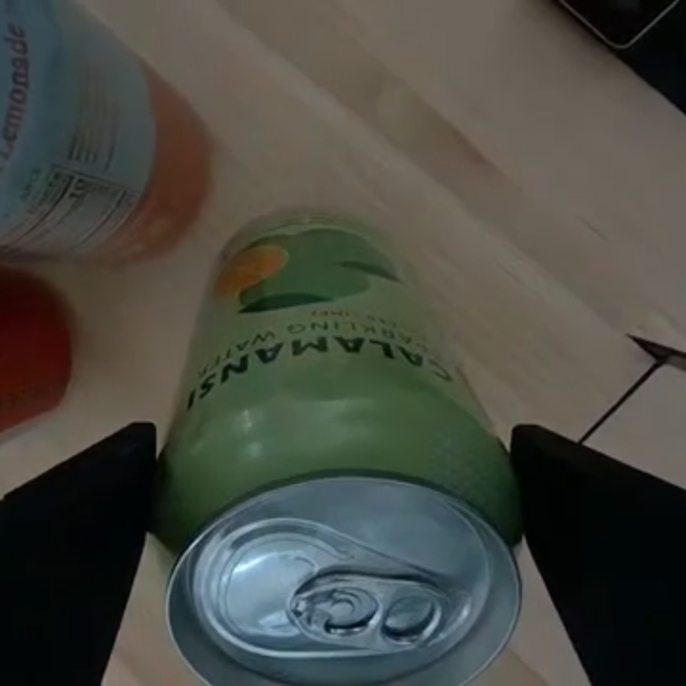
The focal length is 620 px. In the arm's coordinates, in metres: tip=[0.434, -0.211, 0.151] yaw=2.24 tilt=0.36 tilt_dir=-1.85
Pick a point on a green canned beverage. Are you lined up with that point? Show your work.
Green canned beverage: pixel (340, 502)
Where the gripper would land: (339, 456)
Error right in the picture ≈ 0.002 m
Error up in the picture ≈ -0.002 m
Picture right, in the arm's axes = (cos(yaw), sin(yaw)) = (cos(2.24), sin(2.24)) = (-0.620, 0.784)
Picture up, in the arm's axes = (-sin(yaw), cos(yaw)) = (-0.784, -0.620)
Move = error right · picture right + error up · picture up = 0.002 · (-0.620, 0.784) + (-0.002) · (-0.784, -0.620) = (0.000, 0.003) m
Goal = tip + move = (0.434, -0.211) + (0.000, 0.003) = (0.434, -0.208) m
Distance to move = √(0.000² + 0.003²) = 0.003 m
Lined up (within 0.02 m)? 0.003 < 0.02, so yes
